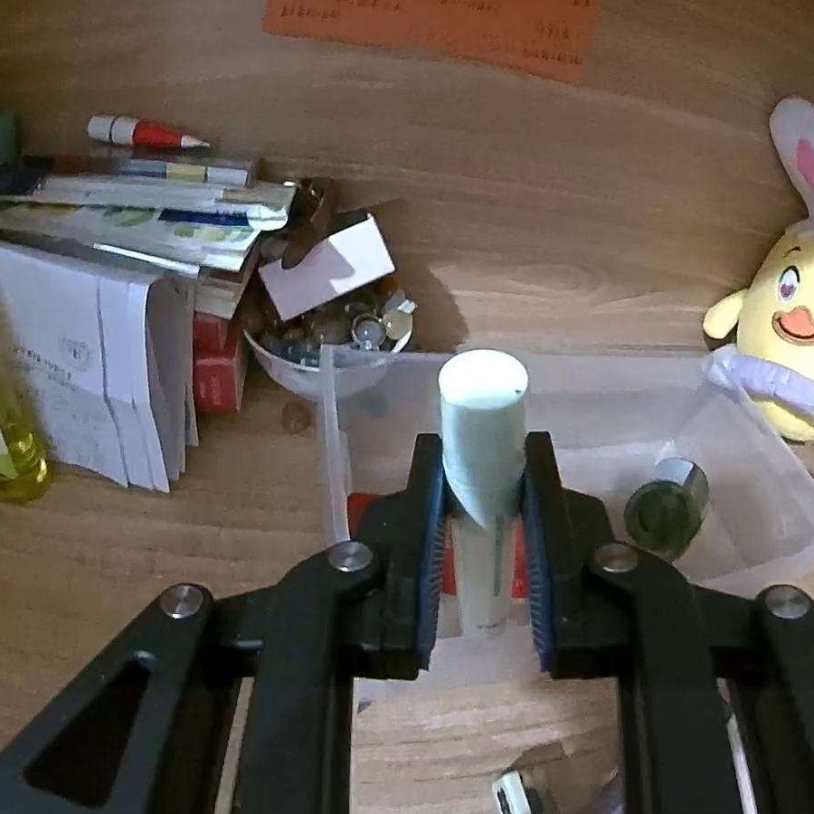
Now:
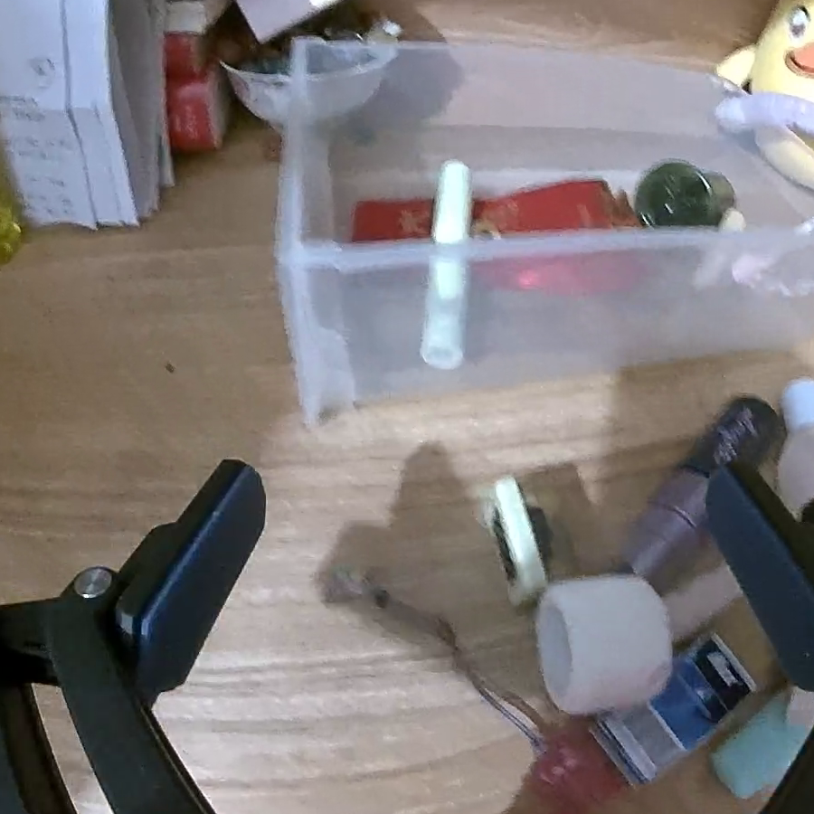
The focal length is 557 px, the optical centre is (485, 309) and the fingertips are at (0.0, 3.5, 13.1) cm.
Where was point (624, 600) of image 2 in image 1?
out of view
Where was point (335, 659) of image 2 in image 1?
out of view
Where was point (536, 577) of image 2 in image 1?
out of view
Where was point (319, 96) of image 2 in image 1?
[342, 384]
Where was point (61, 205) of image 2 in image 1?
[92, 459]
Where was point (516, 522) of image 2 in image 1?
[517, 800]
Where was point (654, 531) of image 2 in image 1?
[617, 797]
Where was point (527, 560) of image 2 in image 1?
out of view
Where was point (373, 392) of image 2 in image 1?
[401, 693]
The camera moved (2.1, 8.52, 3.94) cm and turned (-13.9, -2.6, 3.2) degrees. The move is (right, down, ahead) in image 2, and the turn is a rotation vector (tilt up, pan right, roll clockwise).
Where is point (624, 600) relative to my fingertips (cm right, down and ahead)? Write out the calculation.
Match in image 1: out of view, so can't triangulate
Depth: about 12.2 cm
Right of the camera: about 3.5 cm
Down from the camera: about 7.2 cm
From the fingertips = (right, down, depth) - fingertips = (3.5, 7.2, 12.2) - (0.0, 3.5, 13.1) = (3.5, 3.7, -0.9) cm
Between the fingers? no
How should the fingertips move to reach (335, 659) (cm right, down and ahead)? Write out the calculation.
Match in image 1: out of view, so can't triangulate
Depth: about 13.3 cm
Right of the camera: about -4.3 cm
Down from the camera: about 10.1 cm
From the fingertips = (right, down, depth) - fingertips = (-4.3, 10.1, 13.3) - (0.0, 3.5, 13.1) = (-4.3, 6.6, 0.2) cm
Between the fingers? no
